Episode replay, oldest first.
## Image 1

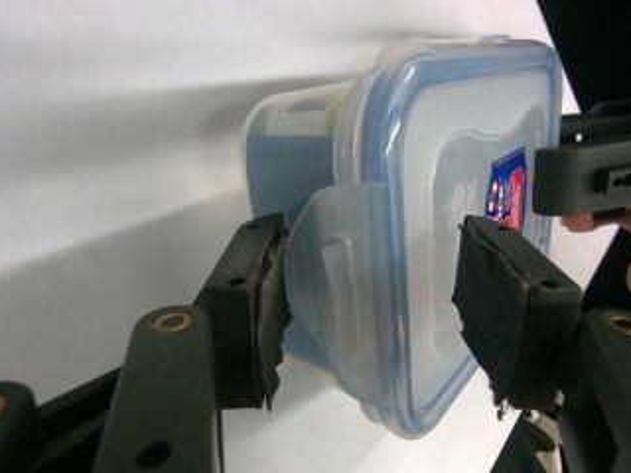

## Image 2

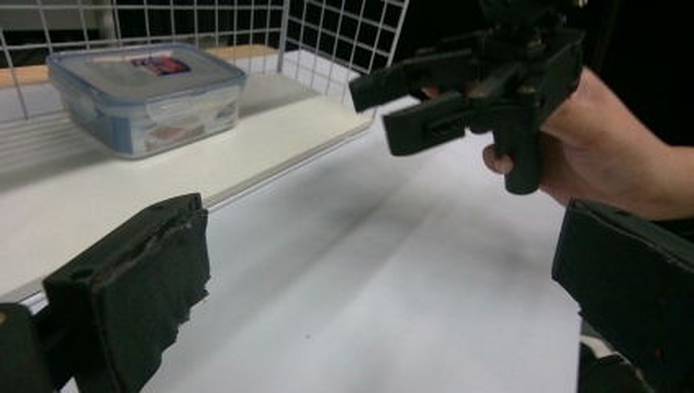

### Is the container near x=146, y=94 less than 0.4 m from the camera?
yes

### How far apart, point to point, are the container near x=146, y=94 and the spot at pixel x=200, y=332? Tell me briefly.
Close to 0.167 m.

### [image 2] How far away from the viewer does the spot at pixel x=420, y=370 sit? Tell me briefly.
Depth: 0.200 m.

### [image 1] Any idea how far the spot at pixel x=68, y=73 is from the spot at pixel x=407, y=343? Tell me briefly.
0.112 m or so.

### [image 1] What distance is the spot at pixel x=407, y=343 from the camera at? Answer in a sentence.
I'd estimate 0.091 m.

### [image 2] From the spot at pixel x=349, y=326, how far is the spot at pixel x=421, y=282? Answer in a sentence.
I'd say 0.069 m.

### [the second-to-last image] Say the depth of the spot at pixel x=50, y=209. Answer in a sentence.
The spot at pixel x=50, y=209 sits about 0.107 m away.

